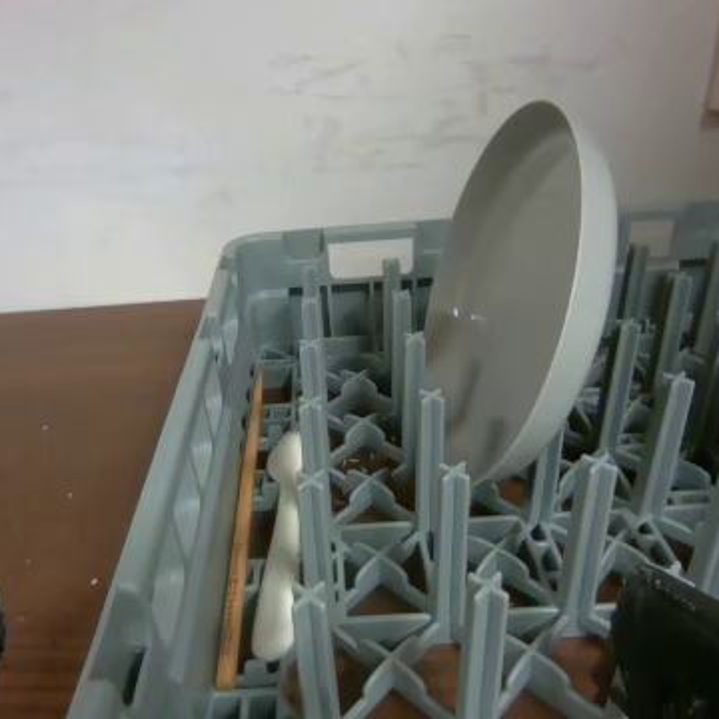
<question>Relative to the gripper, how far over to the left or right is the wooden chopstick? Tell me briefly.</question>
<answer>My estimate is 3 cm left.</answer>
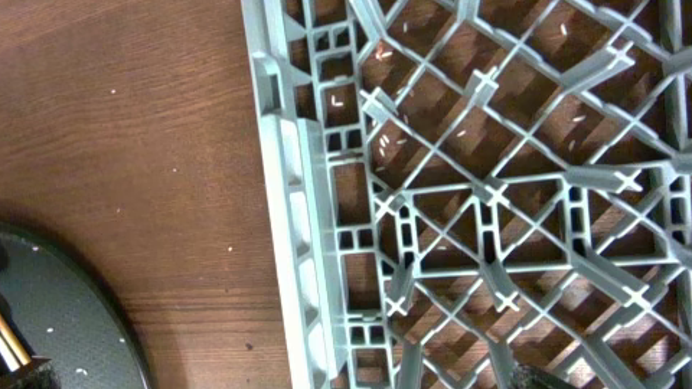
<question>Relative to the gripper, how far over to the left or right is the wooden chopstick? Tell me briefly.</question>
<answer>My estimate is 27 cm left.</answer>
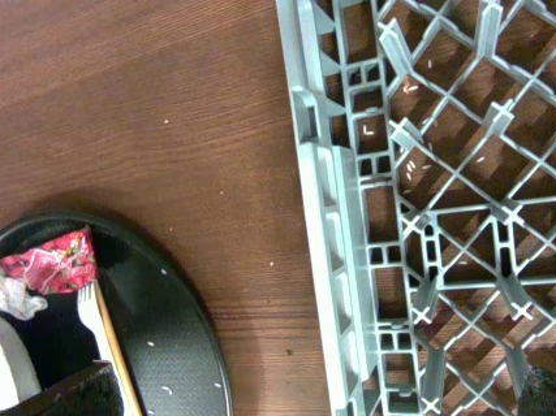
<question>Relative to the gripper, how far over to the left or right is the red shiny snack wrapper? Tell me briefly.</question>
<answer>My estimate is 27 cm left.</answer>
